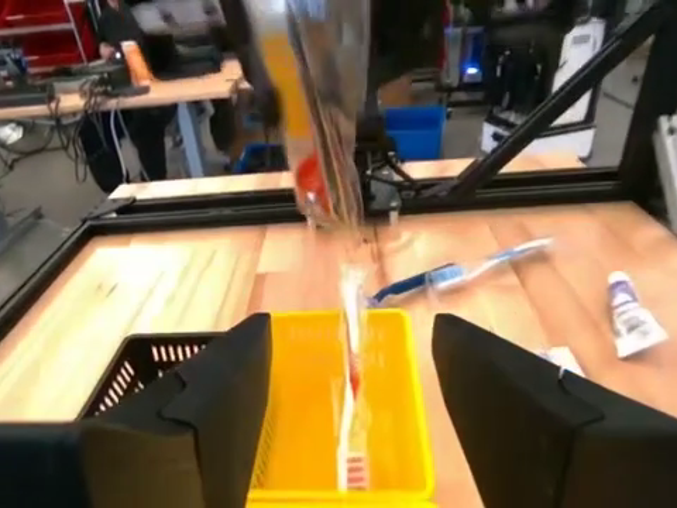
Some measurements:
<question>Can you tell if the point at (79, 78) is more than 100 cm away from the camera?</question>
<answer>yes</answer>
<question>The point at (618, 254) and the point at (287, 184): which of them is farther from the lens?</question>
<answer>the point at (287, 184)</answer>
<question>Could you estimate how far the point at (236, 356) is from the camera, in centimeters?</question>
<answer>8.1 cm</answer>
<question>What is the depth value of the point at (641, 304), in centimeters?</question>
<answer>43.4 cm</answer>
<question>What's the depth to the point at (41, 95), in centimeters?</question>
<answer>184.9 cm</answer>
